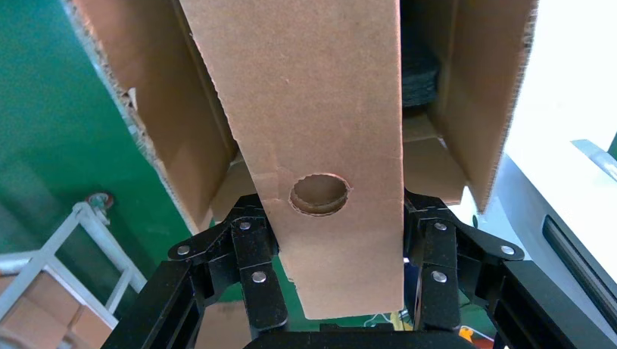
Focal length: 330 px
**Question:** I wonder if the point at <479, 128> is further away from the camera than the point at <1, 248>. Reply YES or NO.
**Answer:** NO

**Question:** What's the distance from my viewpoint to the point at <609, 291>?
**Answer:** around 552mm

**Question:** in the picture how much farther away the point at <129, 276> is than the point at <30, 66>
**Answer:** around 386mm

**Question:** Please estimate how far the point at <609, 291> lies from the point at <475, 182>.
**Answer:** around 474mm

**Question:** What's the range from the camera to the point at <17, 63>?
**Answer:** around 1055mm

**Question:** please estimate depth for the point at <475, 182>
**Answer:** around 308mm

